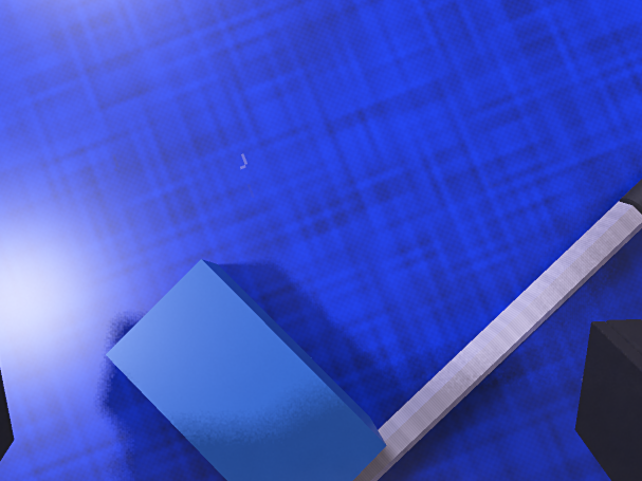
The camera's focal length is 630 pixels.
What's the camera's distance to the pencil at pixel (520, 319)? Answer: 0.136 meters
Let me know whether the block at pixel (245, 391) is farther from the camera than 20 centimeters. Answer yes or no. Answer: No
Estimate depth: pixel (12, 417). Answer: 0.136 meters
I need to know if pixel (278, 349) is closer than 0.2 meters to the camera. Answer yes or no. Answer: Yes
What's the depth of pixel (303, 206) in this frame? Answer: 0.143 meters
